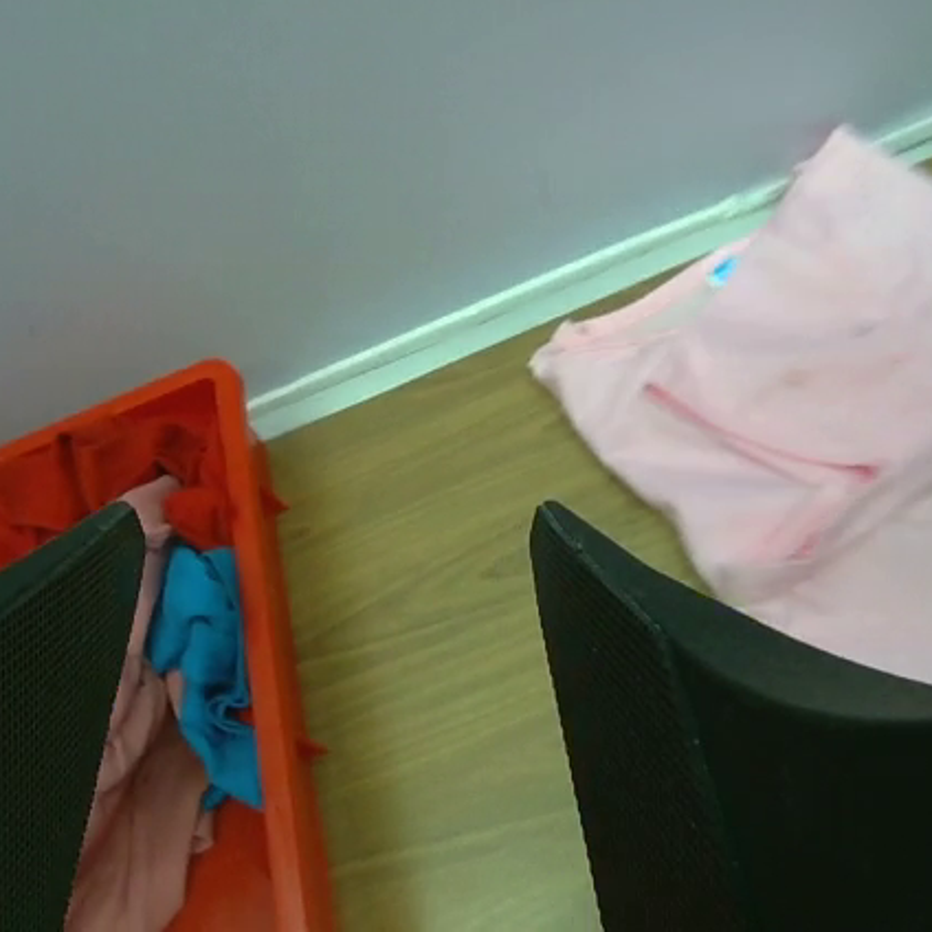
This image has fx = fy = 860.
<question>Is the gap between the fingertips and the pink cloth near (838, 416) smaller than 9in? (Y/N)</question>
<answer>N</answer>
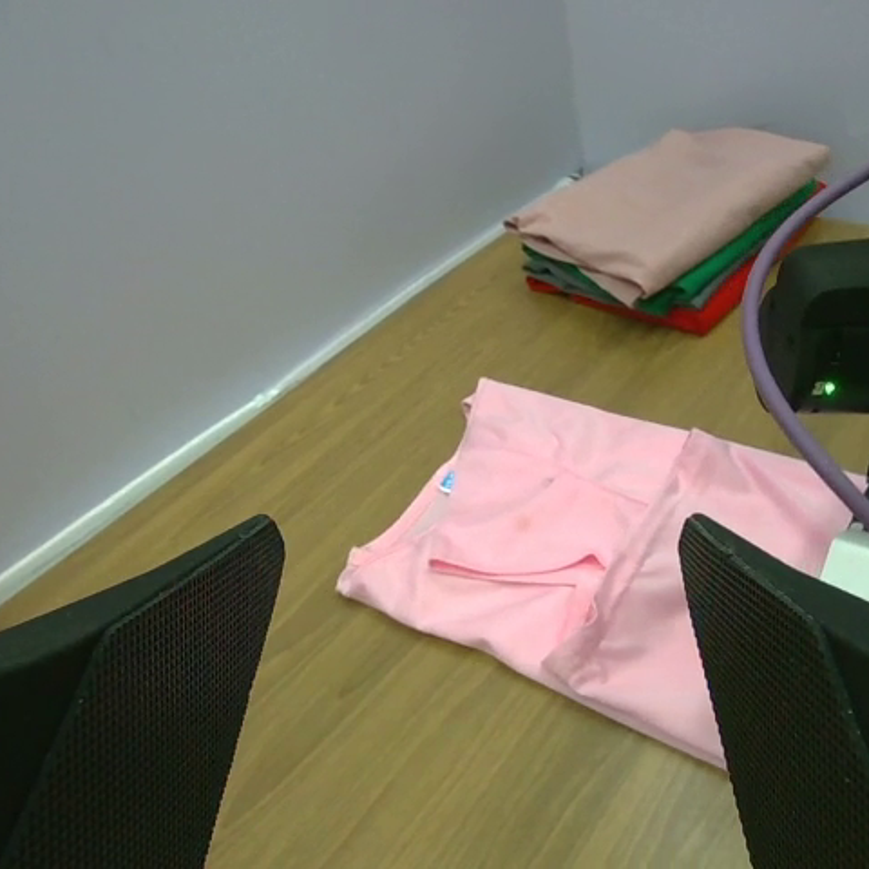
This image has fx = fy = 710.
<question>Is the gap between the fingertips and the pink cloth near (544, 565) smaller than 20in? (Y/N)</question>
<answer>Y</answer>
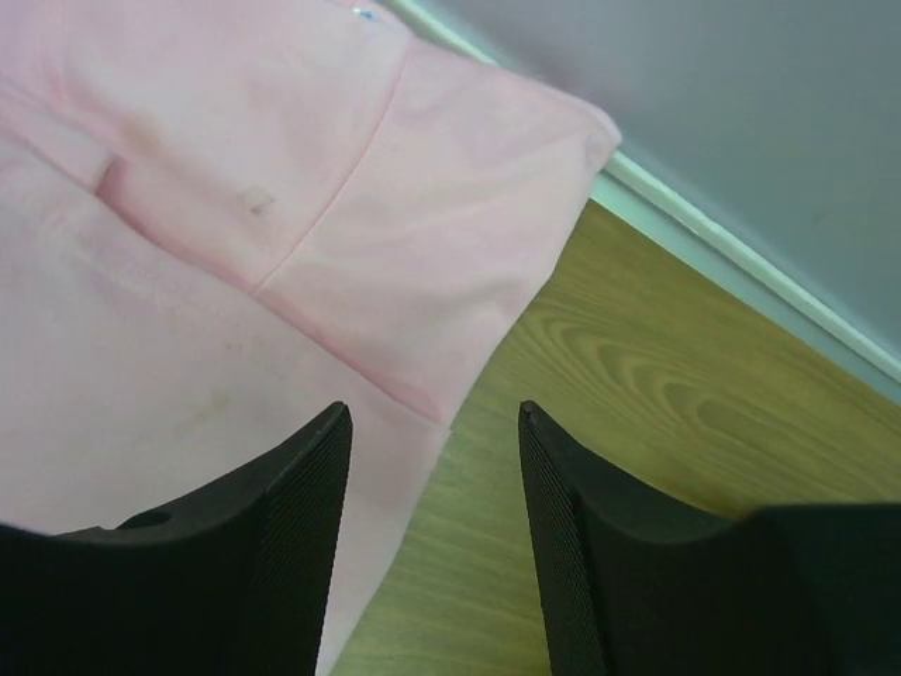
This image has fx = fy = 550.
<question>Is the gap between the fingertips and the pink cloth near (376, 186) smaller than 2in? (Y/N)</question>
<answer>N</answer>
